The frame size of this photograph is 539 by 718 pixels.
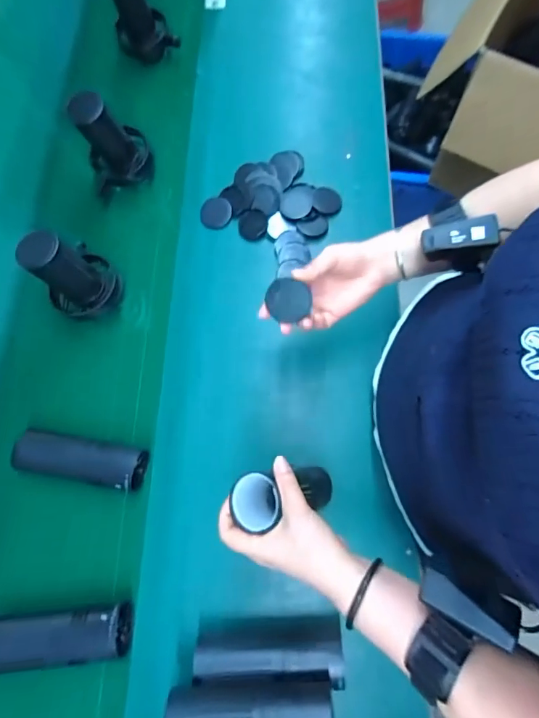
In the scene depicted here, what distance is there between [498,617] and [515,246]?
0.890 ft

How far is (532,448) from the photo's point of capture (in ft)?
0.69

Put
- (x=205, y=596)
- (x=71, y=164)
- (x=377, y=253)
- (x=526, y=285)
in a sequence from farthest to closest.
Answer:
1. (x=71, y=164)
2. (x=205, y=596)
3. (x=377, y=253)
4. (x=526, y=285)

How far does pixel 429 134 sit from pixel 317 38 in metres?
0.68

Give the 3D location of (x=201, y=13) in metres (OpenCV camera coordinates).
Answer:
(-0.139, -0.710, 0.791)

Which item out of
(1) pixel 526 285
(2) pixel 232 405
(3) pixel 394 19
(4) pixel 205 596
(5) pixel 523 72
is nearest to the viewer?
(1) pixel 526 285

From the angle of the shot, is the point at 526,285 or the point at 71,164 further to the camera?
the point at 71,164

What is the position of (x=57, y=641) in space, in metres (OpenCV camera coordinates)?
(-0.240, 0.315, 0.554)

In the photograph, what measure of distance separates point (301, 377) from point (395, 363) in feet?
0.68

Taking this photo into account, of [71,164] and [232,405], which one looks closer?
[232,405]

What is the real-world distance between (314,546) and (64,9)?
1.21 meters

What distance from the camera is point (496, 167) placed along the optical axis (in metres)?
0.95

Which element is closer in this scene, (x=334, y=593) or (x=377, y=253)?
(x=334, y=593)

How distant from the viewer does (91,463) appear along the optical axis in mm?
577

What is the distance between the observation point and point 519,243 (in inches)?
9.26

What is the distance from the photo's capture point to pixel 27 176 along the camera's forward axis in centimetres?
135.3

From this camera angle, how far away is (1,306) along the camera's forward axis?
5.329ft

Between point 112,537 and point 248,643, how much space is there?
53.4 centimetres

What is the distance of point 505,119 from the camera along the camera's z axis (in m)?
0.85

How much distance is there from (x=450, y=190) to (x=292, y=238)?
71.0 centimetres

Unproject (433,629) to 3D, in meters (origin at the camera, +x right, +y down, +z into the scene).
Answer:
(0.128, 0.204, 0.360)

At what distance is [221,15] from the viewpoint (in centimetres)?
80.3

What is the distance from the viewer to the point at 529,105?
832 mm
